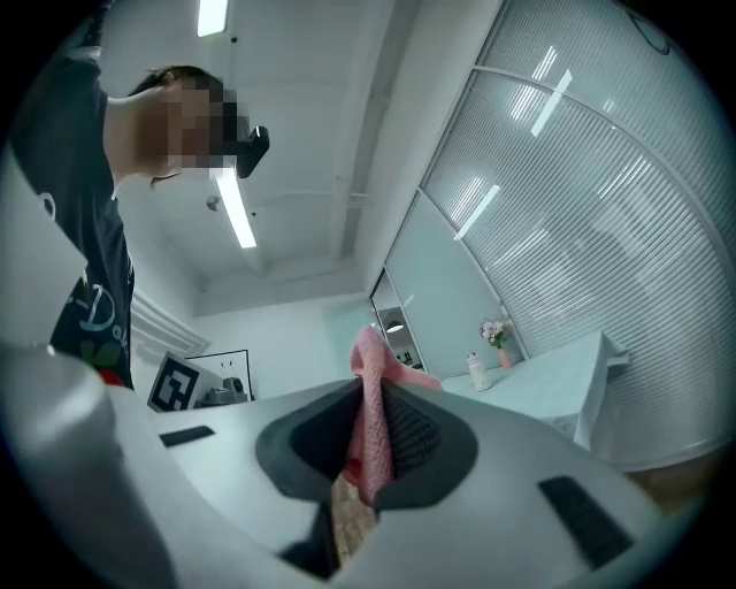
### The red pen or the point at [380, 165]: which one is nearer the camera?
Not in this picture

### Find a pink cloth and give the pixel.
[370, 420]

